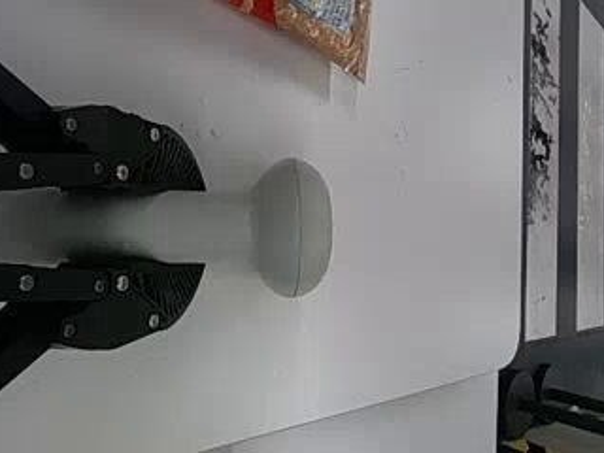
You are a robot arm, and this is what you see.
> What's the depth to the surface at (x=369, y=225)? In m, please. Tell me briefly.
Measured from the camera, the surface at (x=369, y=225) is 0.31 metres away.
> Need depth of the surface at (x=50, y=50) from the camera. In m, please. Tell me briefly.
The surface at (x=50, y=50) has a depth from the camera of 0.19 metres.
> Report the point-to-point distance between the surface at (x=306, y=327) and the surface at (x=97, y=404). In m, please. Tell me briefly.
Straight-line distance, the surface at (x=306, y=327) to the surface at (x=97, y=404): 0.12 metres.
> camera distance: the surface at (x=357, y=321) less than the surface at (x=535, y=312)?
yes
